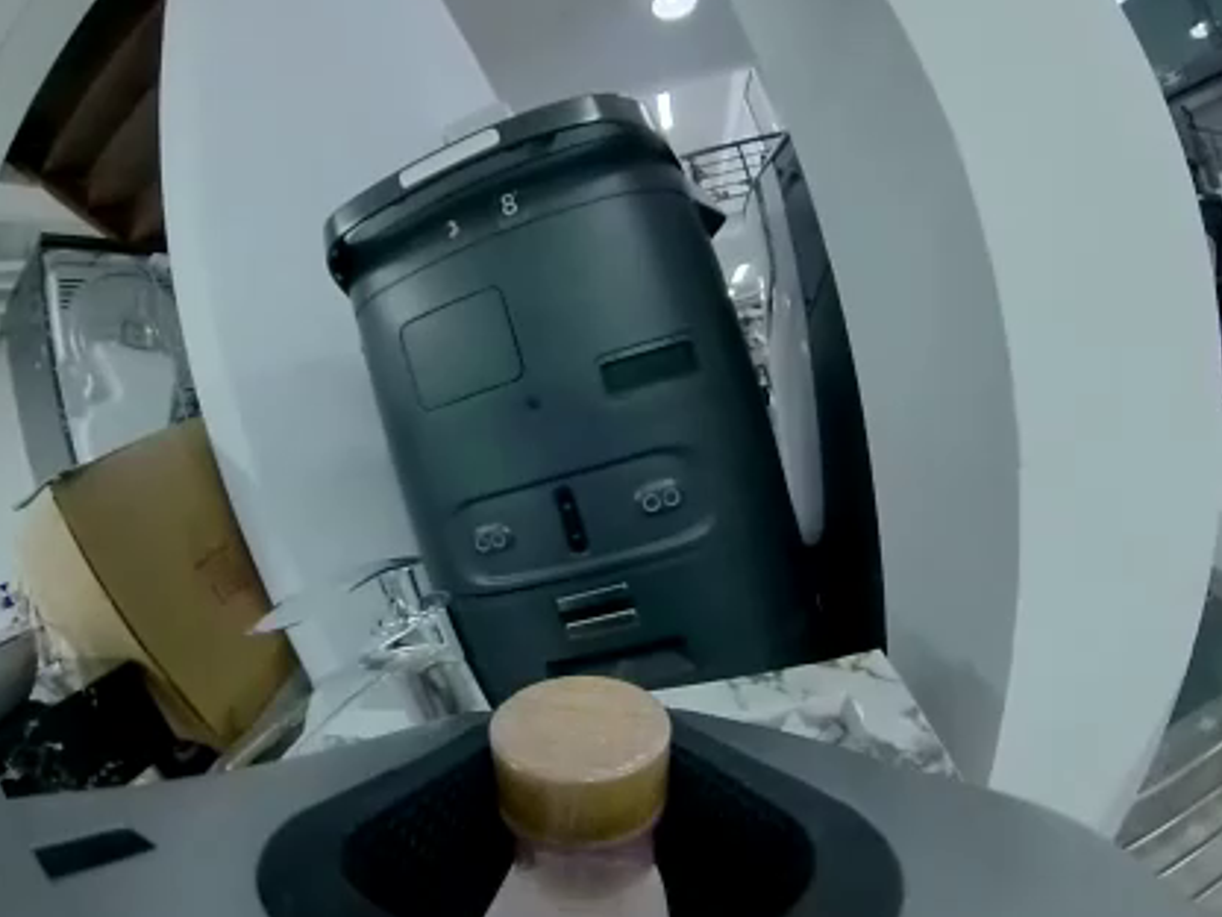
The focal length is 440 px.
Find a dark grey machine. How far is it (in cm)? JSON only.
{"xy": [562, 427], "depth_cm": 54.8}
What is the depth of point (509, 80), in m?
3.552
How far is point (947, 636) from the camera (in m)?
0.304
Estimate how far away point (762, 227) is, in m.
0.770
